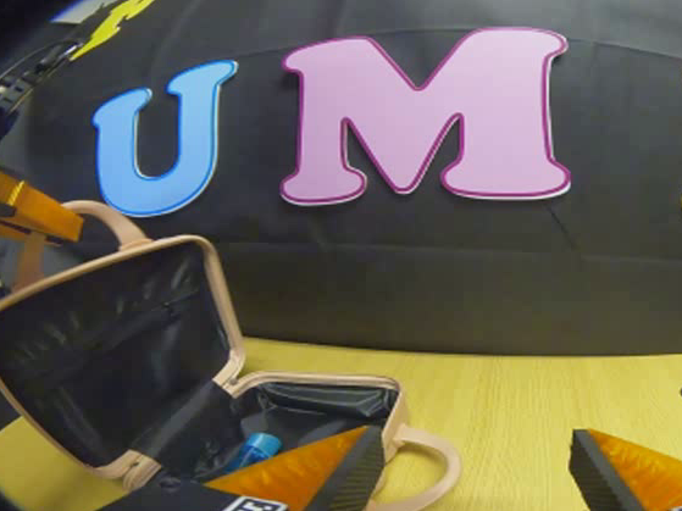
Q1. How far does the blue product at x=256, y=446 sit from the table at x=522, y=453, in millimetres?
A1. 287 millimetres.

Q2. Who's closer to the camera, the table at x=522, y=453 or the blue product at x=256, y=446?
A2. The table.

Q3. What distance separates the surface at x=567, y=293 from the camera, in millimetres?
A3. 419 millimetres.

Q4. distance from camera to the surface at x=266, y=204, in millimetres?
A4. 535 millimetres.

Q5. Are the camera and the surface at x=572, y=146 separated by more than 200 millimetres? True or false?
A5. True.

